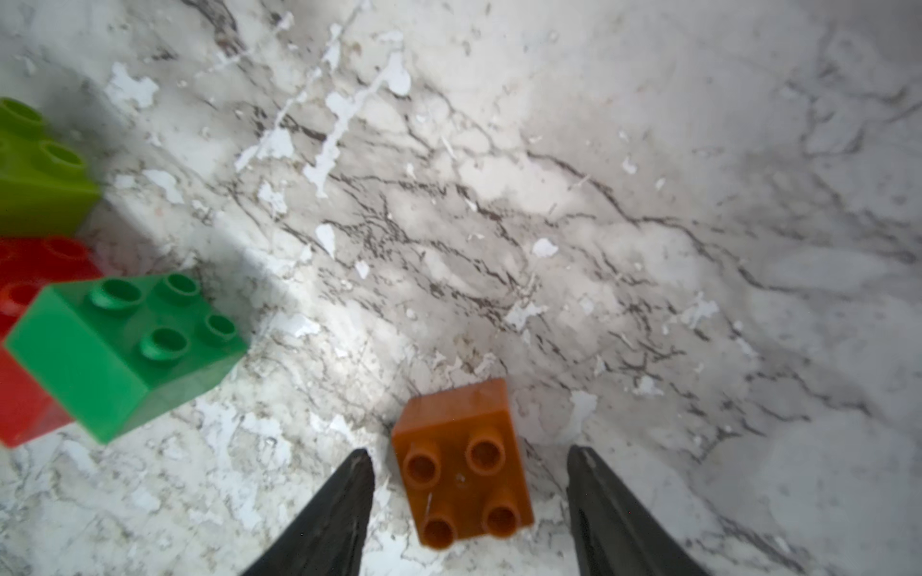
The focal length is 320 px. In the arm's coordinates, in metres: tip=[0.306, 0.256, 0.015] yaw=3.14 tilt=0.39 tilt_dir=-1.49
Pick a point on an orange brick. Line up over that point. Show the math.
Orange brick: pixel (461, 463)
Spot straight below the gripper: (465, 470)
Error right in the picture ≈ -0.001 m
Error up in the picture ≈ 0.009 m
Picture right, in the arm's axes = (cos(yaw), sin(yaw)) = (cos(3.14), sin(3.14)) = (-1.000, 0.002)
Picture up, in the arm's axes = (-sin(yaw), cos(yaw)) = (-0.002, -1.000)
Move = error right × picture right + error up × picture up = -0.001 × (-1.000, 0.002) + 0.009 × (-0.002, -1.000) = (0.001, -0.009) m
Goal = tip + move = (0.306, 0.256) + (0.001, -0.009) = (0.307, 0.247) m
Distance to move = √(0.001² + (-0.009)²) = 0.009 m
Lined up to begin with (within 0.02 m)? 0.009 < 0.02, so yes
